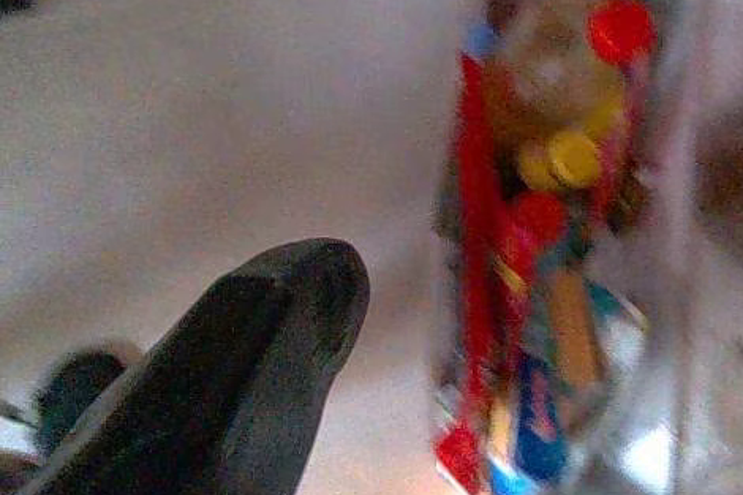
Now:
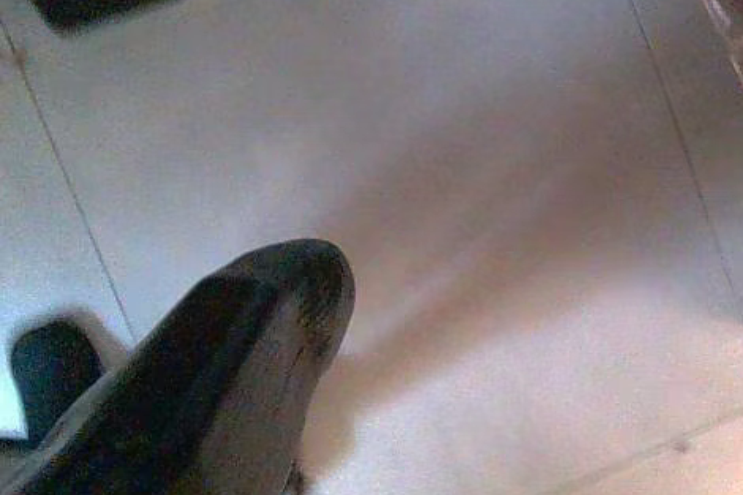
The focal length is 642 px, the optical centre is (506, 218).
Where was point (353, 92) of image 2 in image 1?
[224, 130]
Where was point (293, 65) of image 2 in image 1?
[160, 97]
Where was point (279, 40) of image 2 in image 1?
[146, 69]
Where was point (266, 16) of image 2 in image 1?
[134, 44]
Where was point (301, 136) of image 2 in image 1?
[162, 171]
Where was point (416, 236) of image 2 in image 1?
hidden
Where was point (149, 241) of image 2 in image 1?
out of view
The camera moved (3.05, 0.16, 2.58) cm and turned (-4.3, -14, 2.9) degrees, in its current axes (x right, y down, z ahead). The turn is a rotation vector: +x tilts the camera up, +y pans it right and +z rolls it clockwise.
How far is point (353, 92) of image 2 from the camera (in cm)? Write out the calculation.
Same point in image 1: (224, 130)
Lens distortion: small
Corrected for the turn = (224, 130) rotated by (4.3, 14, -2.9) degrees = (389, 98)
Disparity in x = 389 - 353 = 36 px
Pixels from centre = 389 - 506 = -117 px
Depth = (focal length × move right - pixels from centre × move ahead) / disparity = (642 × 3.05 - (-117) × 2.58) / 36 = (1958.1 - (-301.86)) / 36 = 2259.96 / 36 = 62.8 cm
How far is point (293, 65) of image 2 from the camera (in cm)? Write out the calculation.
Same point in image 1: (160, 97)
Lens distortion: small
Corrected for the turn = (160, 97) rotated by (4.3, 14, -2.9) degrees = (332, 73)
Disparity in x = 332 - 293 = 39 px
Pixels from centre = 332 - 506 = -174 px
Depth = (focal length × move right - pixels from centre × move ahead) / disparity = (642 × 3.05 - (-174) × 2.58) / 39 = (1958.1 - (-448.92)) / 39 = 2407.02 / 39 = 61.7 cm
